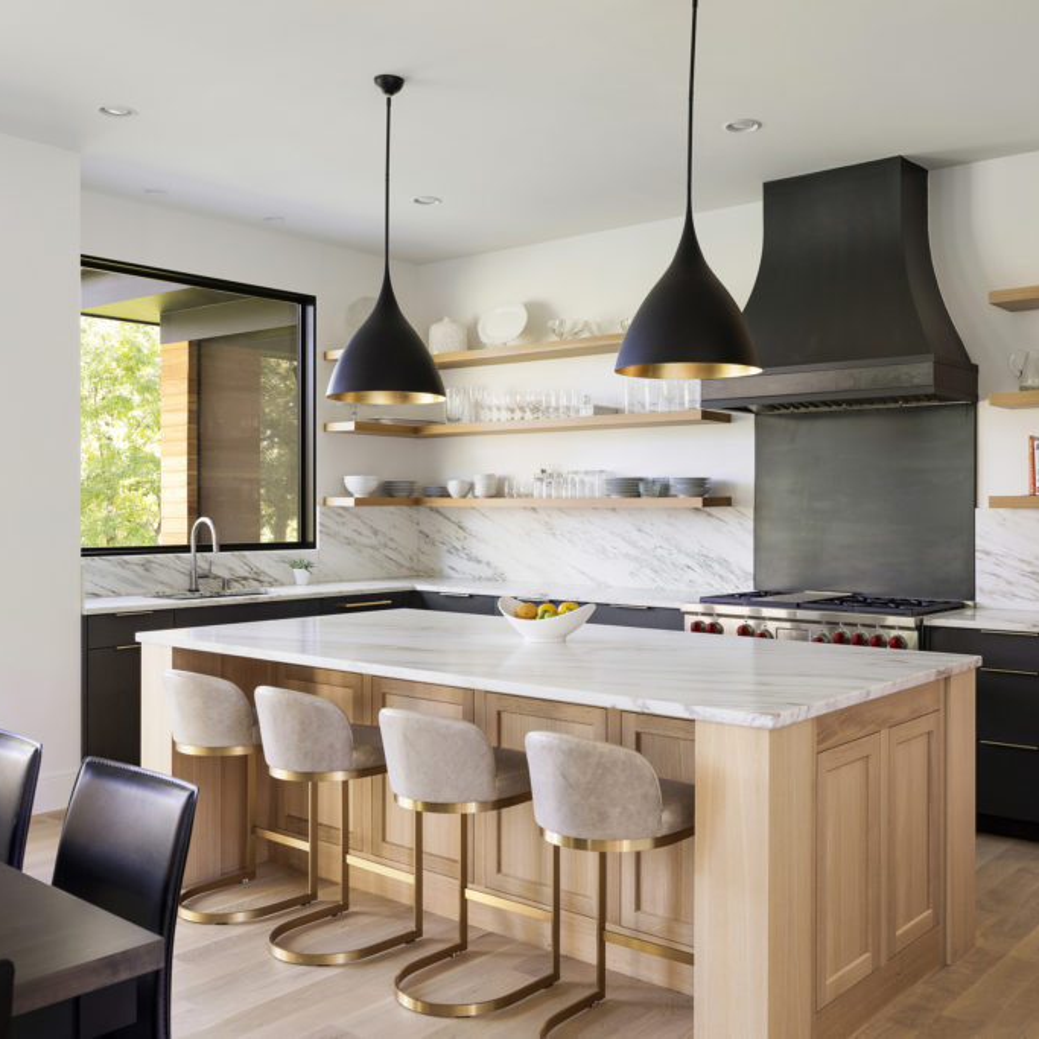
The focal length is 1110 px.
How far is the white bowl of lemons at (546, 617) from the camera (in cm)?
354.5
